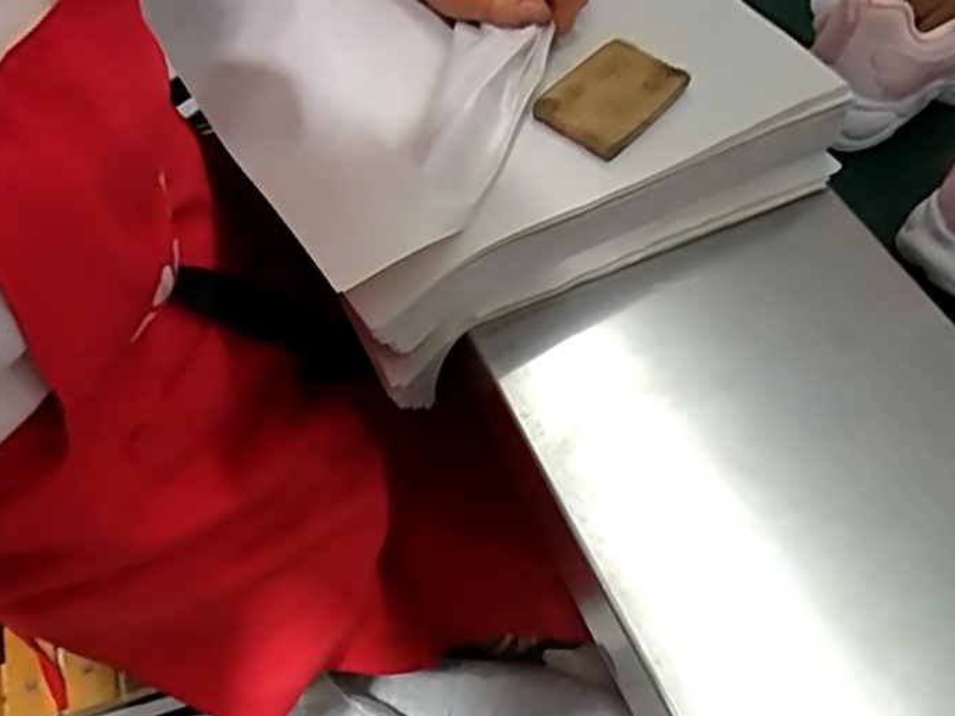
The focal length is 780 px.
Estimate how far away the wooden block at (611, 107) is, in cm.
39.7
